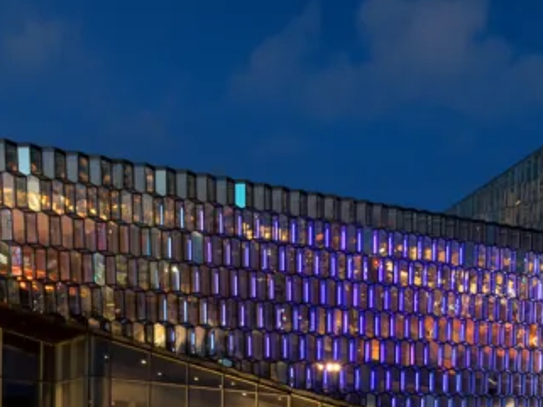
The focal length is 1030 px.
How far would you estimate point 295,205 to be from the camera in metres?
56.3

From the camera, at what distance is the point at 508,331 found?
6039 cm

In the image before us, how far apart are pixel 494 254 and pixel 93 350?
2430 centimetres

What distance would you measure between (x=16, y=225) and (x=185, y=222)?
328 inches

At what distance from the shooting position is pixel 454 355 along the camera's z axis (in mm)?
58385

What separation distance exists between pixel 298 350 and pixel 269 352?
5.43 ft

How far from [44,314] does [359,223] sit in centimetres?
1779

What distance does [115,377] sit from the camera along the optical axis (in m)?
51.6

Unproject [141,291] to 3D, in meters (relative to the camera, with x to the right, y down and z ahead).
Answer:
(-6.28, 4.38, 51.97)

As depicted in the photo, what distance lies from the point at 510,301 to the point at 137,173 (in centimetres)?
2344

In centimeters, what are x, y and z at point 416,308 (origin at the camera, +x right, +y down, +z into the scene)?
(829, 598, 5802)

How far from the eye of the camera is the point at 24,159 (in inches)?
1987

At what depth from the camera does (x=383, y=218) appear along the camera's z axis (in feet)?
192

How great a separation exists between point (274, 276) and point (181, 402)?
26.5 ft

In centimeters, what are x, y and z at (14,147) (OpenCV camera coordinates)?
(-1181, -253, 5051)

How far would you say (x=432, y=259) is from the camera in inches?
2329

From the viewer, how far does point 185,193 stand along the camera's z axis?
2123 inches

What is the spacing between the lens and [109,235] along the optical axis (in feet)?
169
